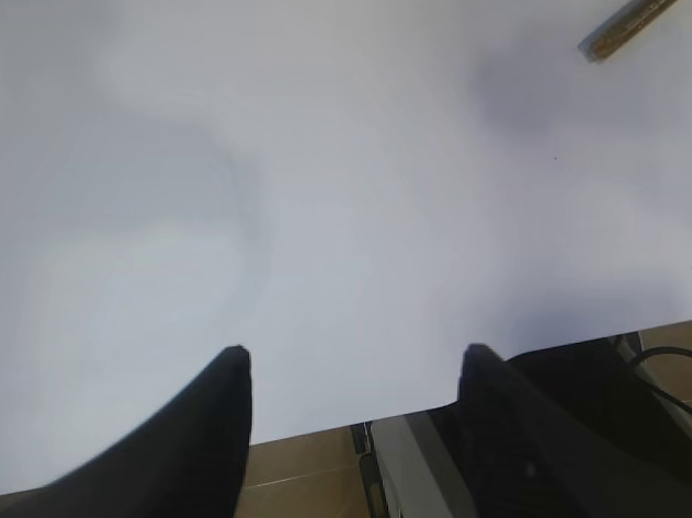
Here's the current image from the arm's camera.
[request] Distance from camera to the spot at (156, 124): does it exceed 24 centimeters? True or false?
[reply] true
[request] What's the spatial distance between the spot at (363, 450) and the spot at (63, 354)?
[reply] ~84.6 centimeters
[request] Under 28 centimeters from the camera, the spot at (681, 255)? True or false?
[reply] false
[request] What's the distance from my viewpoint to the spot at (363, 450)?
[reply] ~109.0 centimeters
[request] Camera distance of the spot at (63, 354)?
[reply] ~33.6 centimeters
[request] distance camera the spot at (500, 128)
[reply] ~33.5 centimeters
